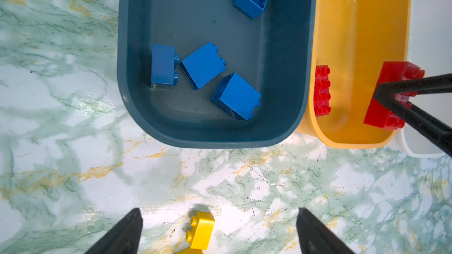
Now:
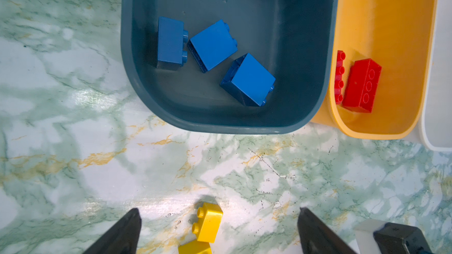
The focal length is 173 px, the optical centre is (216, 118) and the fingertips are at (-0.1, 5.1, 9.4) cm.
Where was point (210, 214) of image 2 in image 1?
[202, 222]
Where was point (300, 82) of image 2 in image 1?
[283, 97]
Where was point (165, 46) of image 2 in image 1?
[157, 69]
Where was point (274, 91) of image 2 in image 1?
[260, 105]
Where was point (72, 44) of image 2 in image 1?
[73, 68]
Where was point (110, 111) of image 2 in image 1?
[108, 128]
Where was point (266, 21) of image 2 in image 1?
[253, 41]
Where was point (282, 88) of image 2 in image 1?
[268, 103]
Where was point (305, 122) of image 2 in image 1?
[290, 133]
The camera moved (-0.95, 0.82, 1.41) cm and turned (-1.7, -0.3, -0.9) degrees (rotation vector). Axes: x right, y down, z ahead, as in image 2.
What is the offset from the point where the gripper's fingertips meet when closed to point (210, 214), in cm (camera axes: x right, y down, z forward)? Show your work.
In image 1: (202, 222)
Lens distortion: small
With the camera's turn undone = (202, 222) rotated by (1.7, 0.3, 0.9) degrees = (202, 215)
Disparity in x = 202 - 210 = -8 px, too small to triangulate
Depth ≈ 18.0 cm
Right of the camera ≈ -0.7 cm
Down from the camera ≈ 9.3 cm
Offset = (right, down, depth) - fingertips = (-0.7, 9.3, 18.0) - (-0.1, 5.1, 9.4) = (-0.6, 4.2, 8.6) cm
Would the fingertips close on that exact spot? no
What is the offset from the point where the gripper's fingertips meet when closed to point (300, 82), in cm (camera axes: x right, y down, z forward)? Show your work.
In image 1: (283, 97)
Lens distortion: small
With the camera's turn undone = (283, 97) rotated by (1.7, 0.3, 0.9) degrees = (285, 93)
Disparity in x = 285 - 300 = -15 px
Pixels from centre = 285 - 216 = 69 px
Depth = (focal length · move right - pixels from centre · move ahead) / disparity = (173 · (-0.95) - 69 · 1.41) / (-15) = (-164.35 - 97.29) / (-15) = -261.64 / (-15) = 17.4 cm
Right of the camera ≈ 8.3 cm
Down from the camera ≈ -3.4 cm
Offset = (right, down, depth) - fingertips = (8.3, -3.4, 17.4) - (-0.1, 5.1, 9.4) = (8.4, -8.5, 8.0) cm
Would the fingertips close on that exact spot? no
